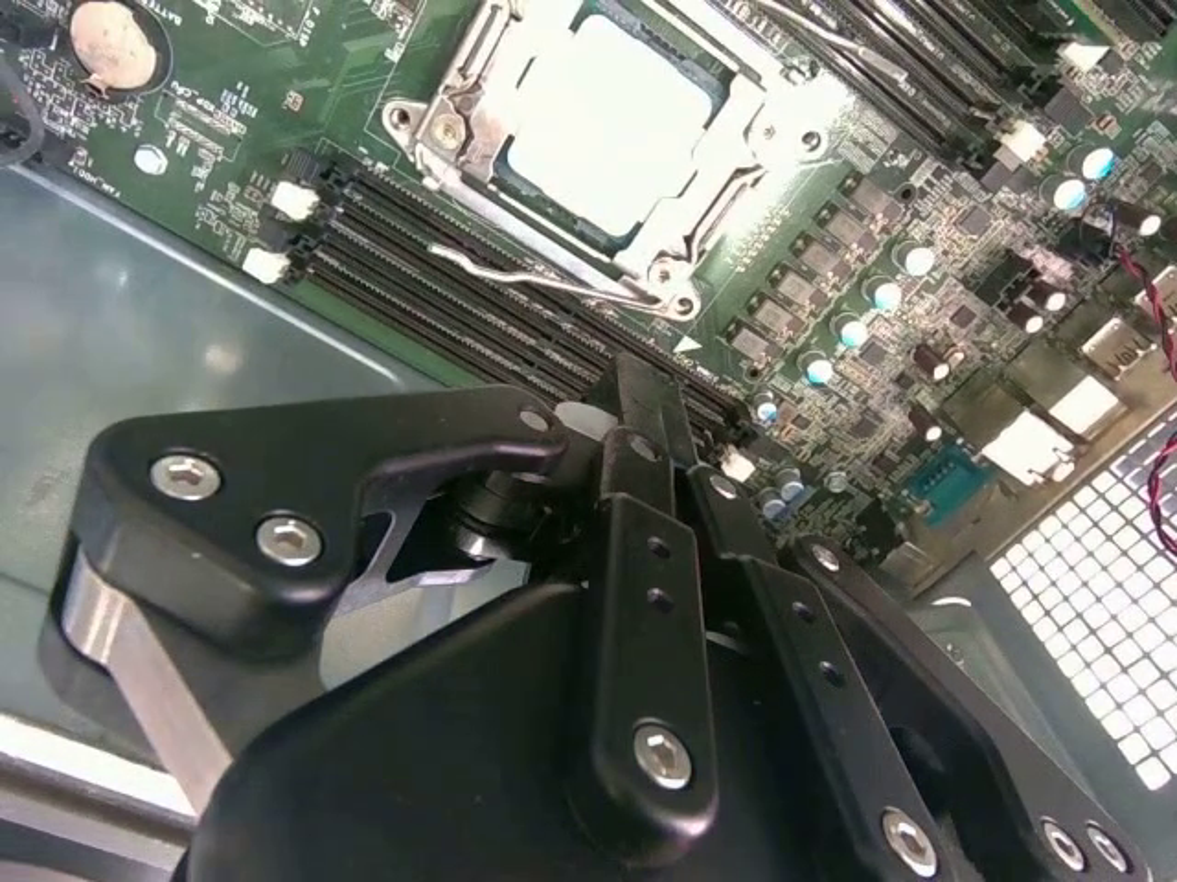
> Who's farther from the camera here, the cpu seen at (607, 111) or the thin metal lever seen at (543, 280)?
I'd go with the thin metal lever.
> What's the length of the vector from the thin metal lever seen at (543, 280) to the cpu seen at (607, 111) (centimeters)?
I get 5 centimeters.
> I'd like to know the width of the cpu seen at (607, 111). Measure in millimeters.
About 47 millimeters across.
